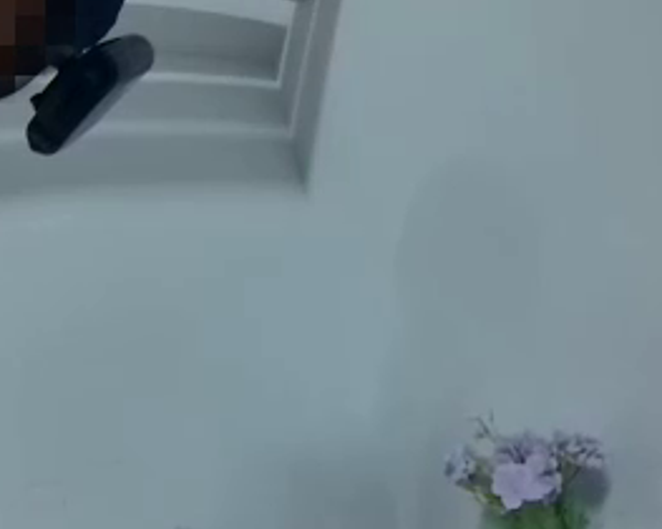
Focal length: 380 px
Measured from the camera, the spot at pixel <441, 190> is 519 millimeters away.
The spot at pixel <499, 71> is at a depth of 431 millimeters.
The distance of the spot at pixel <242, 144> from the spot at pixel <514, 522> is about 906 millimeters.
